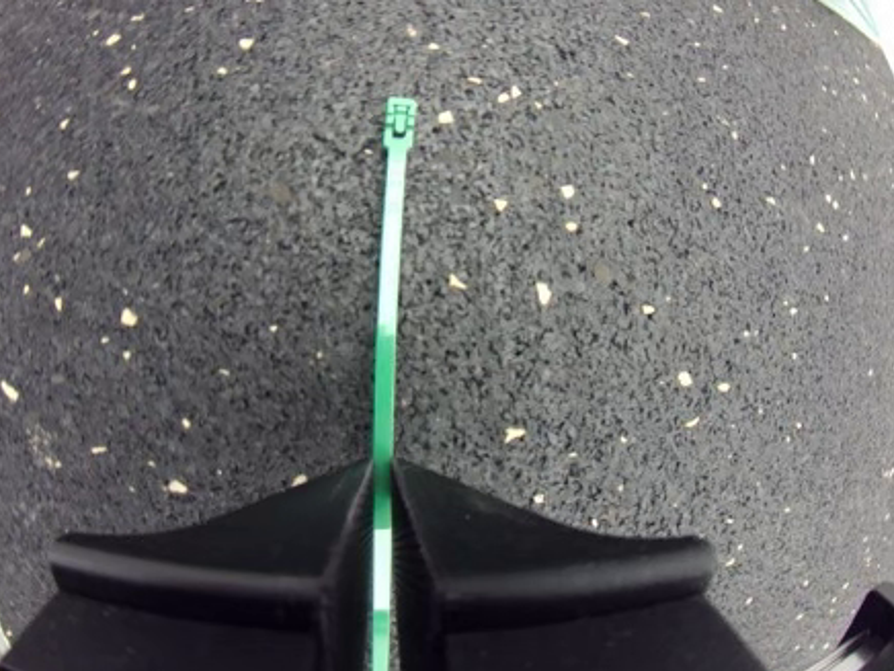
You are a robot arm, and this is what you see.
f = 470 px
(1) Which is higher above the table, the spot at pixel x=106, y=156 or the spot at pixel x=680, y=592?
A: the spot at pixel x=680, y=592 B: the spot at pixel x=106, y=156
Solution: A
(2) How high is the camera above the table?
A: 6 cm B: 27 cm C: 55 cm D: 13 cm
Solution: D
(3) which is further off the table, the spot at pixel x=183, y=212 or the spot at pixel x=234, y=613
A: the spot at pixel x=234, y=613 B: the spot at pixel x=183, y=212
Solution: A
